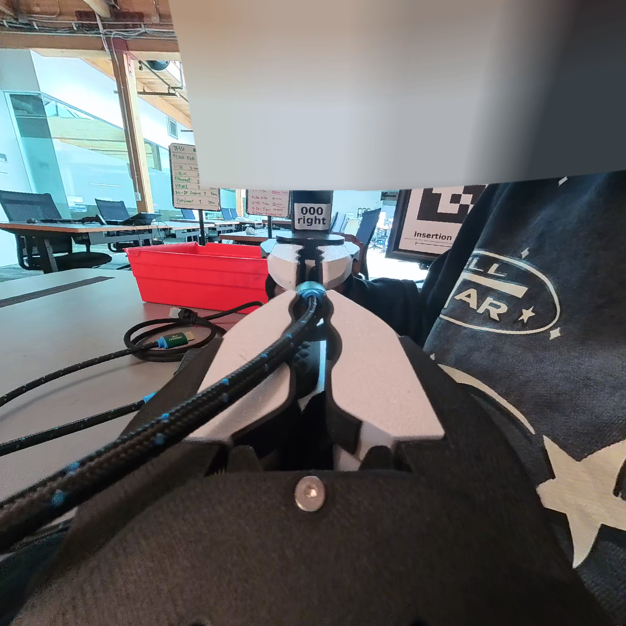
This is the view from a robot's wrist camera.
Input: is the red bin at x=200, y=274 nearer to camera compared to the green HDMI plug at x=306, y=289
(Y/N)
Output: N
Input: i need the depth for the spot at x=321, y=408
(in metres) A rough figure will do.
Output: about 0.24 m
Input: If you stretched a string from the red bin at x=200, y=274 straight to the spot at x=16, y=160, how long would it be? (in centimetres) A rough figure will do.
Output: about 613 cm
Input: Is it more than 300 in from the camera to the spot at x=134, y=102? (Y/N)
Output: N
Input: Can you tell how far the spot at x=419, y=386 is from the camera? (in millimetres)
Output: about 75 mm
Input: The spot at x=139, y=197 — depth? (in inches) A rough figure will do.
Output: about 163 in
